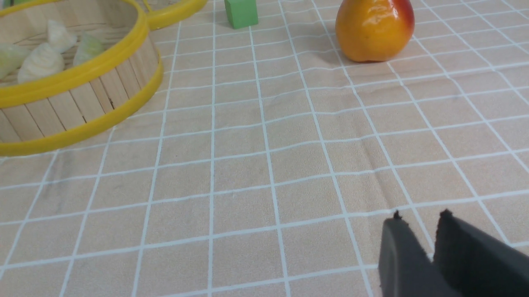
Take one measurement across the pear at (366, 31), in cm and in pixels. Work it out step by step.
True size ≈ 8.0 cm
Endpoints: (335, 31), (413, 31)
Size in the image = 413 - 335 = 78 px
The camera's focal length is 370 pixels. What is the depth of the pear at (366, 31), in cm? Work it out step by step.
Distance from the camera = focal length * true size / size in the image = 370 * 8.0 / 78 = 37.9 cm
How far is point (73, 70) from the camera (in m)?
0.326
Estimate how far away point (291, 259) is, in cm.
24.6
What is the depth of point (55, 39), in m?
0.437
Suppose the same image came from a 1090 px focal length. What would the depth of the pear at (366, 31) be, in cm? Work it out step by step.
Distance from the camera = focal length * true size / size in the image = 1090 * 8.0 / 78 = 111.8 cm
